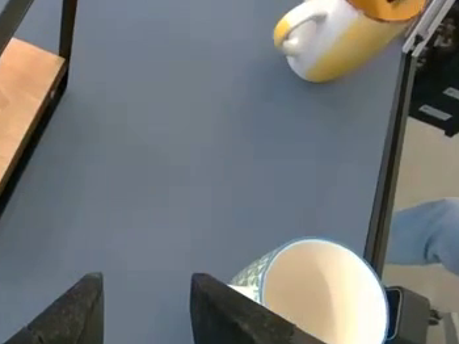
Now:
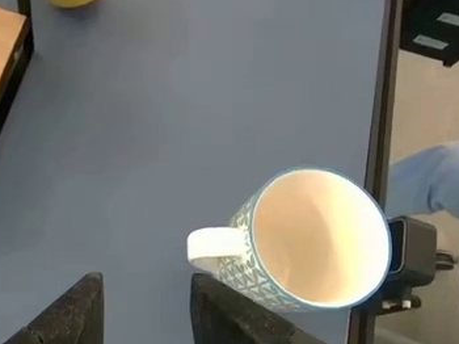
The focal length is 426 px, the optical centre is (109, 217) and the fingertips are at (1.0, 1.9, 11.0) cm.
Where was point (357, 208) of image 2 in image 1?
[359, 277]
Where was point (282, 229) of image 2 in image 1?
[290, 291]
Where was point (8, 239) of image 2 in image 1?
[25, 268]
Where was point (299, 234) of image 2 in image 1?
[305, 296]
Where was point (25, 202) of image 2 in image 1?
[44, 234]
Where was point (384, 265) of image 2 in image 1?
[382, 332]
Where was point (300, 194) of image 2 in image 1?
[309, 261]
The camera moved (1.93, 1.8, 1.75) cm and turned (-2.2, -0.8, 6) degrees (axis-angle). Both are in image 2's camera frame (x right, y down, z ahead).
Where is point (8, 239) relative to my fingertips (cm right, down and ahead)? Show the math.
In image 1: (25, 268)
Lens distortion: small
With the camera's turn undone = (25, 268) rotated by (2.2, 0.8, -6) degrees = (36, 260)
Shift in x = 36 - 8 = 28 px
Pixels from centre = 36 - 109 = -73 px
Depth = (focal length * move right - pixels from centre * move ahead) / shift = (426 * 1.93 - (-73) * 1.75) / 28 = (822.18 - (-127.75)) / 28 = 949.93 / 28 = 33.9 cm
Right of the camera = (x - centre x) * depth / focal length = (8 - 109) * 33.9 / 426 = -8.0 cm
Down from the camera = (y - centre y) * depth / focal length = (239 - 217) * 33.9 / 426 = 1.8 cm
Offset = (right, down, depth) - fingertips = (-8.0, 1.8, 33.9) - (1.0, 1.9, 11.0) = (-9.0, -0.1, 22.9) cm
Between the fingers? no
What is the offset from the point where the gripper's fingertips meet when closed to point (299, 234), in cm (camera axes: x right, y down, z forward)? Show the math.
In image 1: (305, 296)
Lens distortion: small
With the camera's turn undone = (305, 296) rotated by (2.2, 0.8, -6) degrees = (318, 258)
Shift in y = 258 - 234 = 24 px
Pixels from centre = 258 - 217 = 41 px
Depth = (focal length * move down - pixels from centre * move ahead) / shift = (426 * 1.8 - 41 * 1.75) / 24 = (766.8 - 71.75) / 24 = 695.05 / 24 = 29.0 cm
Right of the camera = (x - centre x) * depth / focal length = (299 - 109) * 29.0 / 426 = 12.9 cm
Down from the camera = (y - centre y) * depth / focal length = (234 - 217) * 29.0 / 426 = 1.2 cm
Offset = (right, down, depth) - fingertips = (12.9, 1.2, 29.0) - (1.0, 1.9, 11.0) = (11.9, -0.7, 18.0) cm
Between the fingers? no
